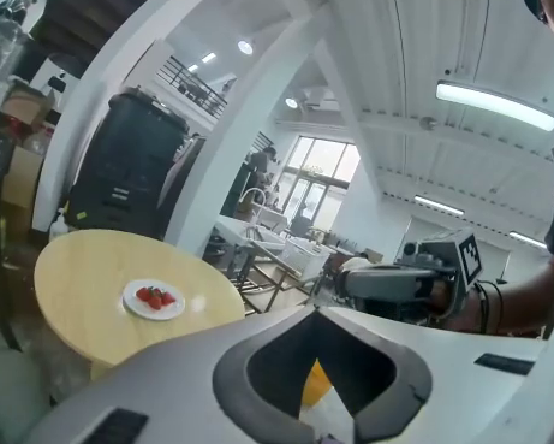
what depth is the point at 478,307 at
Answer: I'd say 0.131 metres.
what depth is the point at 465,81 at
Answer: I'd say 0.806 metres.
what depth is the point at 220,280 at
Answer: I'd say 0.654 metres.
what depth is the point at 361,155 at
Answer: I'd say 3.010 metres.
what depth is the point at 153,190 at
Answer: I'd say 1.162 metres.
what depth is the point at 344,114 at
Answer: I'd say 2.116 metres.
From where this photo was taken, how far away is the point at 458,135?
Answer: About 1.344 metres.
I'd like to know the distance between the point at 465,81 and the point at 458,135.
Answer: approx 0.762 metres
